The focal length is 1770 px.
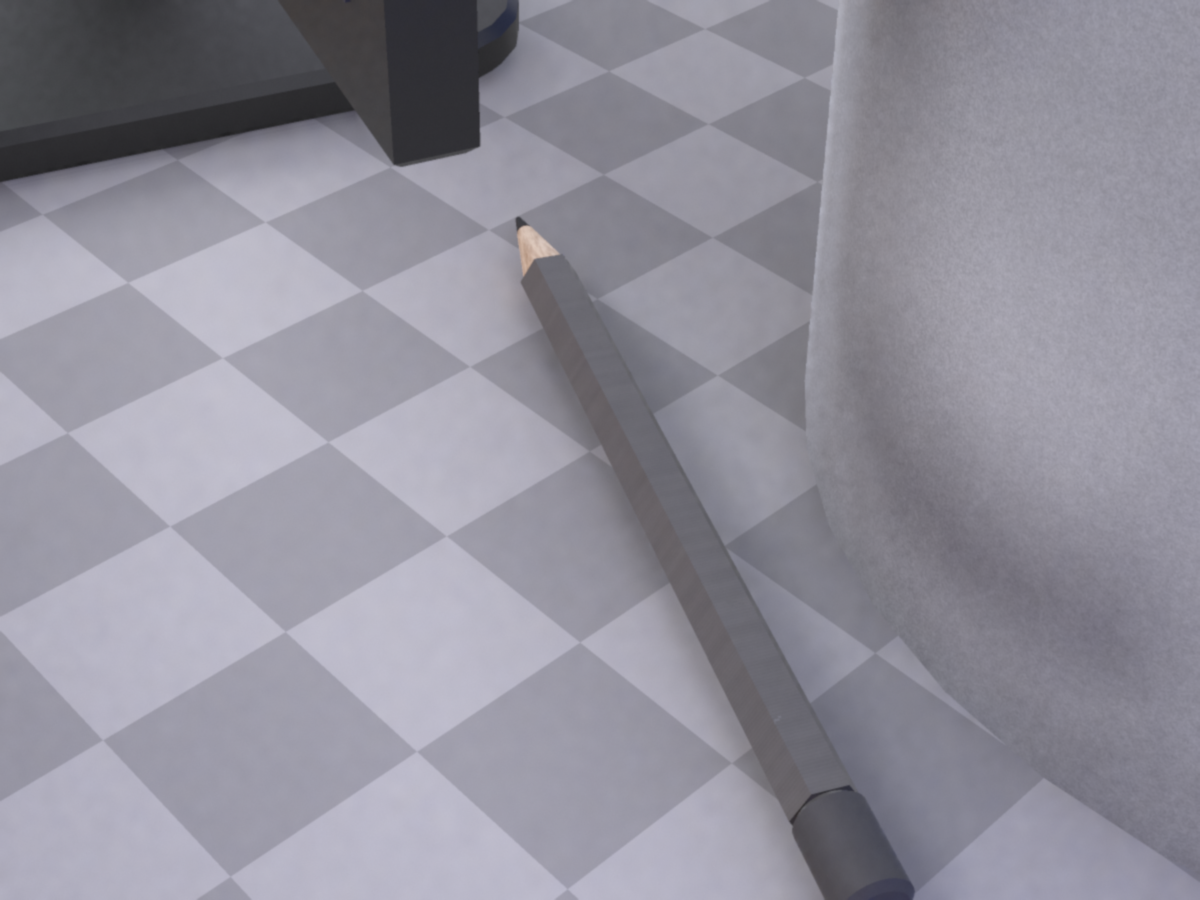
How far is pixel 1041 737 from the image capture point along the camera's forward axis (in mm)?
216

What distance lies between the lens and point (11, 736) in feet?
0.724

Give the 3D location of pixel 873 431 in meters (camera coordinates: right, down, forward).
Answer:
(0.035, -0.002, 0.230)

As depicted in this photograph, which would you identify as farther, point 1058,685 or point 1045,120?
point 1058,685

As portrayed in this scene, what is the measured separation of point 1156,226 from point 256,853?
0.402 ft

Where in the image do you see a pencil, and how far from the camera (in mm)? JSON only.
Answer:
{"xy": [714, 596], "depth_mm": 229}

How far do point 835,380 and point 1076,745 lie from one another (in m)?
0.060

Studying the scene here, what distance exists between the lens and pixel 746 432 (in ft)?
0.883

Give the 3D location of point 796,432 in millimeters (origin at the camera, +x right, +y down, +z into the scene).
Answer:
(30, -3, 269)

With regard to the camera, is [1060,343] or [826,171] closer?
[1060,343]

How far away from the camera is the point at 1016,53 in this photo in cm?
17.7

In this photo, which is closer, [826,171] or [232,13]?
[826,171]

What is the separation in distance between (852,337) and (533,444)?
5.7 cm

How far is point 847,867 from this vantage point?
0.198 meters

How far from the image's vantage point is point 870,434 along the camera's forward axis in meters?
0.231

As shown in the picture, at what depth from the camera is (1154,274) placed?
0.171 metres

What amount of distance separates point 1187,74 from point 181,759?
0.140 metres

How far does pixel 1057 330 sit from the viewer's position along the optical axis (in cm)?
18.6
